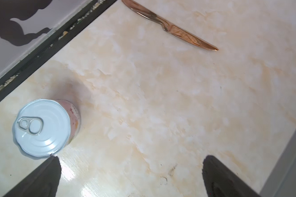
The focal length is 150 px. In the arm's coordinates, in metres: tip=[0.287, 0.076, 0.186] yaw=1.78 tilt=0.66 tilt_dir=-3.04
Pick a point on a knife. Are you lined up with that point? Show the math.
Knife: at (168, 25)
Where the gripper would land, going straight down: (119, 131)
Error right in the image ≈ 0.096 m
Error up in the image ≈ 0.191 m
Image right, in the arm's axes = (cos(yaw), sin(yaw)) = (cos(1.78), sin(1.78)) = (-0.208, 0.978)
Image up, in the arm's axes = (-sin(yaw), cos(yaw)) = (-0.978, -0.208)
Move = error right × image right + error up × image up = 0.096 × (-0.208, 0.978) + 0.191 × (-0.978, -0.208) = (-0.207, 0.054) m
New position = tip + move = (0.287, 0.076) + (-0.207, 0.054) = (0.080, 0.130) m
Length of the move = √((-0.207)² + 0.054²) = 0.214 m
Lined up (within 0.02 m)? 0.214 ≥ 0.02, so no
